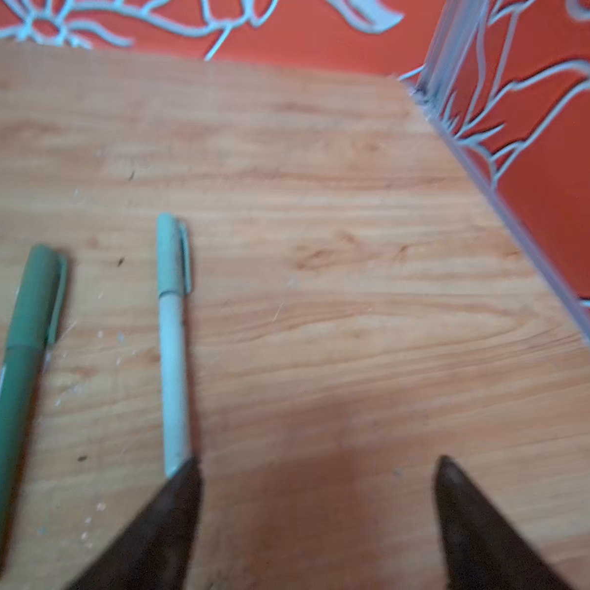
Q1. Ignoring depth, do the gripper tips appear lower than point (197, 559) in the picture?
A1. no

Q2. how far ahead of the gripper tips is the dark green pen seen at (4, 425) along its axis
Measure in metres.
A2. approximately 0.029 m

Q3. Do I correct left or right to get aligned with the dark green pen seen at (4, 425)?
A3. left

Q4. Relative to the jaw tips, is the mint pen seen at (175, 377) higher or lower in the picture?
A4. higher

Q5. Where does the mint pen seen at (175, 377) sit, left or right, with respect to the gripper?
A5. left

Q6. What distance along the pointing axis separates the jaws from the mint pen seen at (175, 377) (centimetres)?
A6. approximately 5.6 cm

